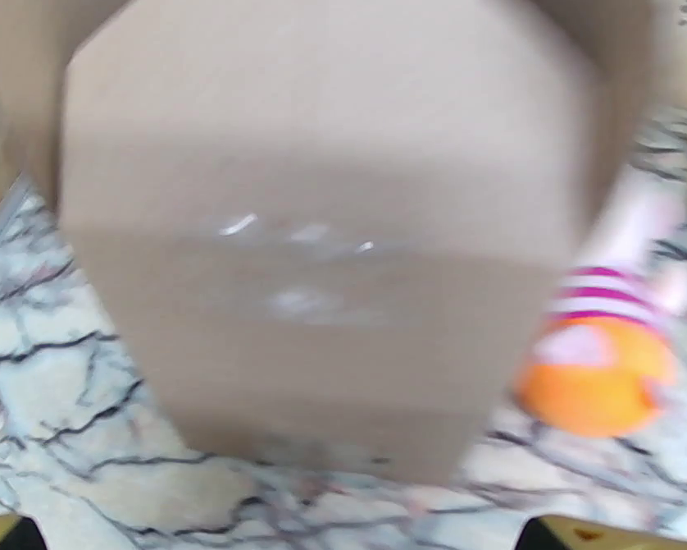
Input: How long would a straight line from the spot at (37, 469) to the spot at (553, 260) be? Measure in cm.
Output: 25.6 centimetres.
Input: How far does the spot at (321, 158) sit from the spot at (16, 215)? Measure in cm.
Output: 32.8 centimetres.
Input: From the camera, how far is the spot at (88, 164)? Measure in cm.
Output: 11.8 centimetres.
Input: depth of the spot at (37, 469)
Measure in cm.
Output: 23.5 centimetres.
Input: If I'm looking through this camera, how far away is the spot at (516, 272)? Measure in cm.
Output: 11.9 centimetres.
